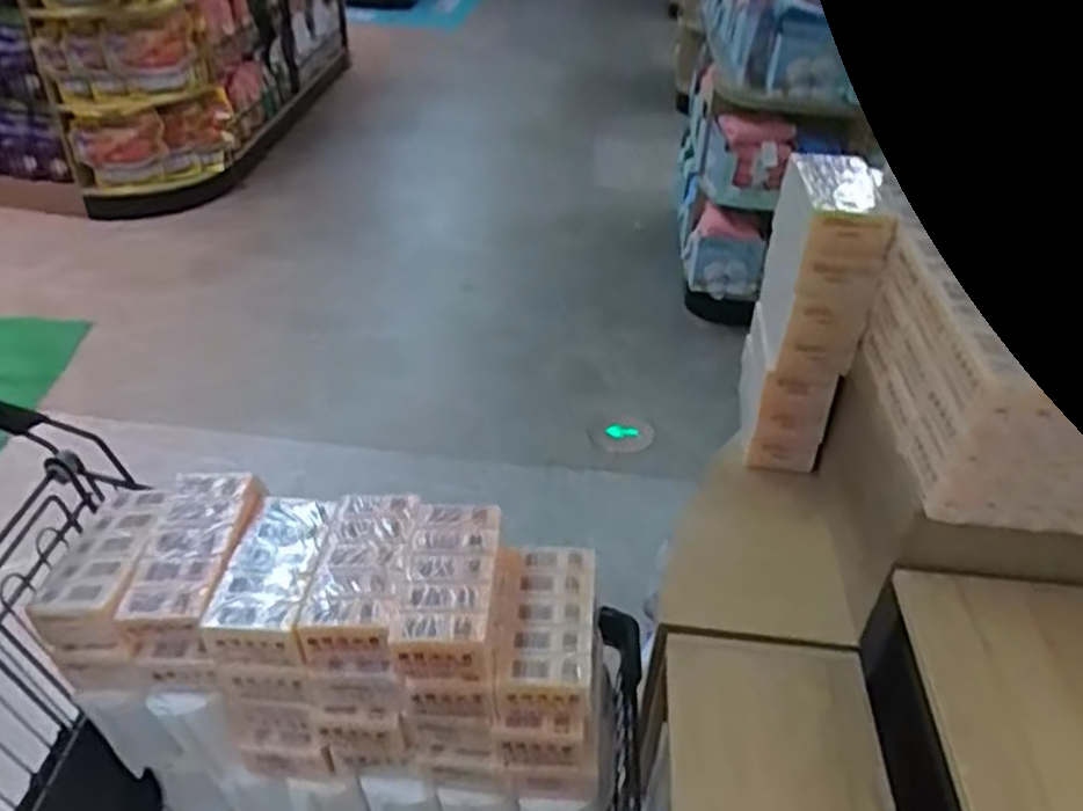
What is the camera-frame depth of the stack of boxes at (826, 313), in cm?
107.3
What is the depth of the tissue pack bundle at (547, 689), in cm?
83.2
